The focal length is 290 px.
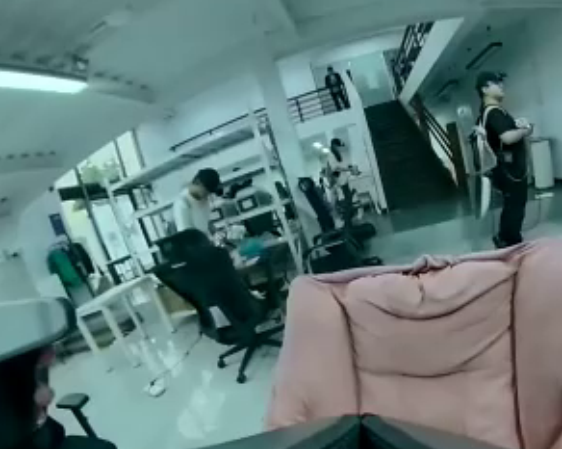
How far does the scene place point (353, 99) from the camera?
189.65 inches

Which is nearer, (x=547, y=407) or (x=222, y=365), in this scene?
(x=547, y=407)

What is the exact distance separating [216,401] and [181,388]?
0.455 m

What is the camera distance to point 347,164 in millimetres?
4928

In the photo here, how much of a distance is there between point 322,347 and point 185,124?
16.166 ft

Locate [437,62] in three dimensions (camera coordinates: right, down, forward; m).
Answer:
(2.340, -2.724, 4.031)

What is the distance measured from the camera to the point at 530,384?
32.8cm

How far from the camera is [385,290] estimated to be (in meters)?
0.572

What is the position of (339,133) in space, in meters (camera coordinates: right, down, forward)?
(0.978, -1.618, 5.063)

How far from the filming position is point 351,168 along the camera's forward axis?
4789mm

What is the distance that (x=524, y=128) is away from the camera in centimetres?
185.3

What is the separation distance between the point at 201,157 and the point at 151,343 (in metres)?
2.124

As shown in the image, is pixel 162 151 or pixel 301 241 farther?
pixel 162 151

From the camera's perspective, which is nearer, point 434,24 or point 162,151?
point 434,24

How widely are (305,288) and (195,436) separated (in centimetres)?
139.0

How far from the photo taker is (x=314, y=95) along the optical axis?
5255 mm

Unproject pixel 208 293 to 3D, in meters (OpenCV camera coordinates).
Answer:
(-0.442, 0.403, 1.752)

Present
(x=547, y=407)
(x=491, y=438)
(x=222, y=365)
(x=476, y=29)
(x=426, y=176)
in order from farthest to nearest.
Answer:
(x=426, y=176)
(x=476, y=29)
(x=222, y=365)
(x=491, y=438)
(x=547, y=407)

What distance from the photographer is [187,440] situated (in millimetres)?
1405

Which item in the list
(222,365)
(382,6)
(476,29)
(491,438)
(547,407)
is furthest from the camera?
(476,29)

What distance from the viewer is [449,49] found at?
355.5 cm

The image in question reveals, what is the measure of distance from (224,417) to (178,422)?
1.120 feet

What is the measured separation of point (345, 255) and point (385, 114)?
4060 millimetres
